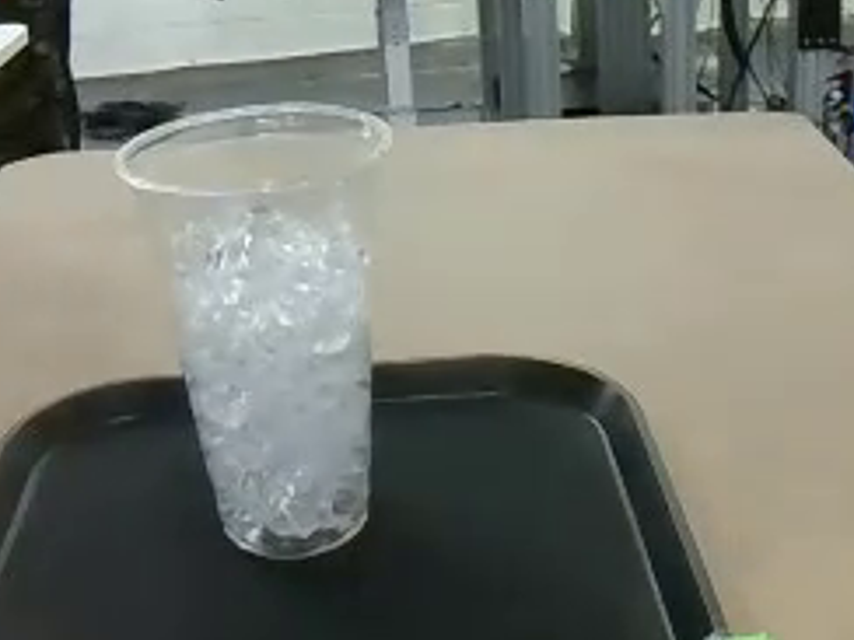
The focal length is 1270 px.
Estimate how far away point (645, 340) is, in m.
0.586
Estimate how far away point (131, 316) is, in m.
0.659
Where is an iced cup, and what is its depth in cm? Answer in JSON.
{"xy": [274, 333], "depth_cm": 41.0}
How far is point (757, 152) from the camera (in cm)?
81.1
